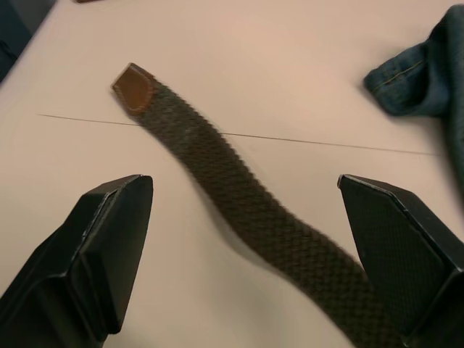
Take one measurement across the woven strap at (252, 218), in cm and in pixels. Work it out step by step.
True size: about 3.0 cm
Edge pixels: (238, 234), (273, 197)
Size in the image = sqrt((273 - 238)^2 + (234 - 197)^2) = 51 px
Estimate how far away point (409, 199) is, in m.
0.072
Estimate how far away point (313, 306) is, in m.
0.138
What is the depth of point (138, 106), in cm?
22.2
